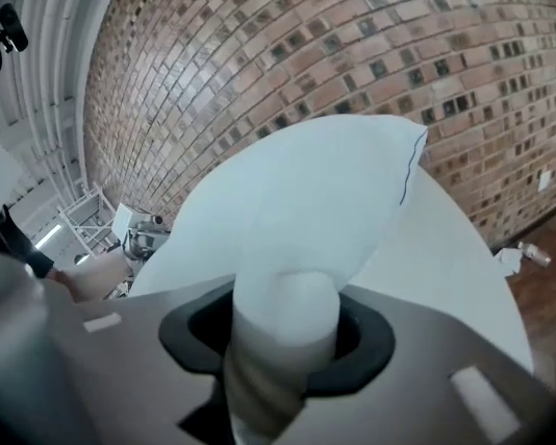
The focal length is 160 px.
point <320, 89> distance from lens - 0.34 metres
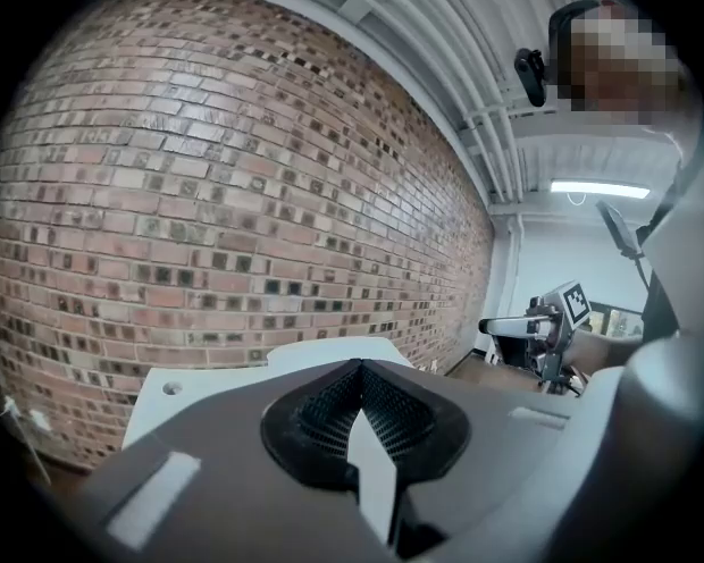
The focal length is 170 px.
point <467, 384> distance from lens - 0.06 metres
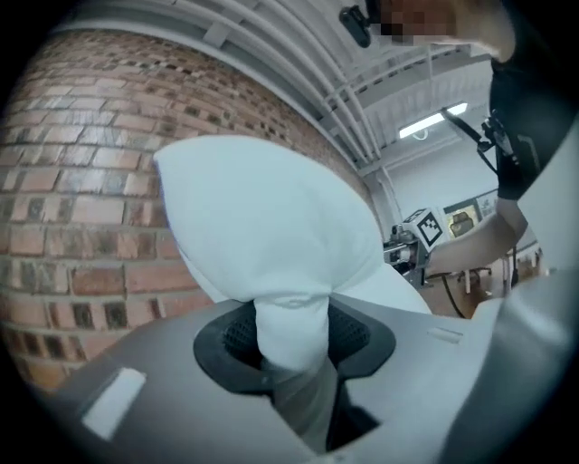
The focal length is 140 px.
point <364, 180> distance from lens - 2.76 metres
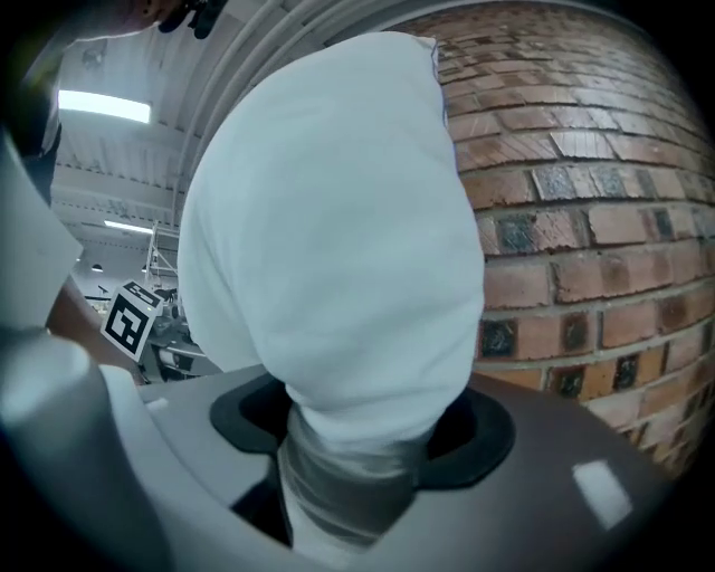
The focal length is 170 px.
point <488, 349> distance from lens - 0.16 metres
